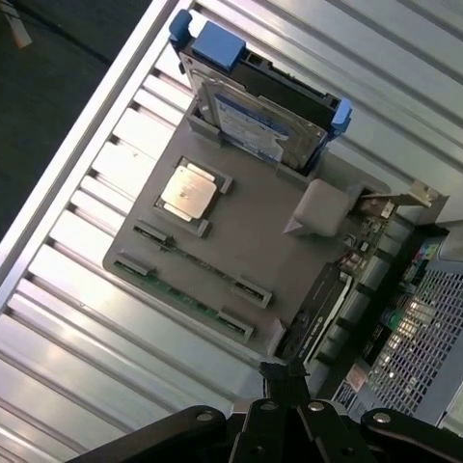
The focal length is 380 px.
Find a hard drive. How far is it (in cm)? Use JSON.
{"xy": [268, 113], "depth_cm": 24.5}
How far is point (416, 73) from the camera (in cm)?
39.4
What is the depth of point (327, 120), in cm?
22.6
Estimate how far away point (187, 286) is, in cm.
36.6
